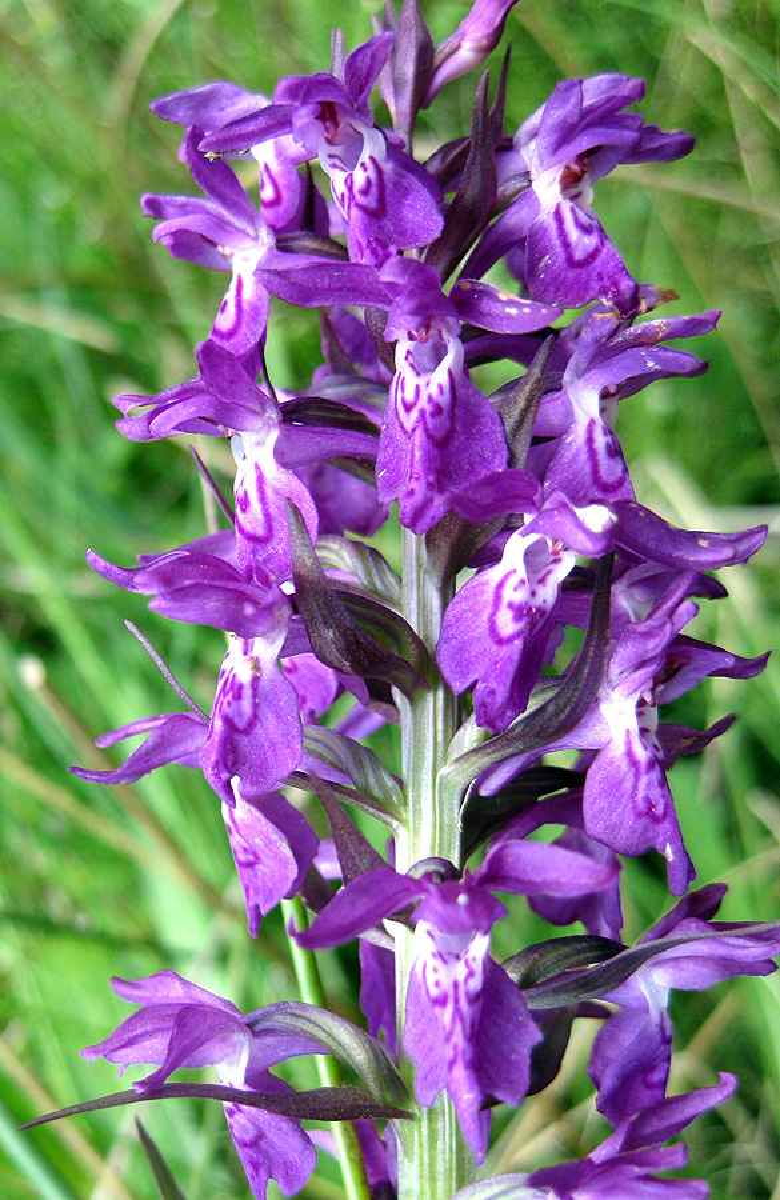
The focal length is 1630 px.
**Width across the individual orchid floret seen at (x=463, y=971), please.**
A gripper closing on the individual orchid floret seen at (x=463, y=971) needs an opening of about 1.8 cm.

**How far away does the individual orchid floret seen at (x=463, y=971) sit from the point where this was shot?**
The individual orchid floret seen at (x=463, y=971) sits 9.5 cm from the camera.

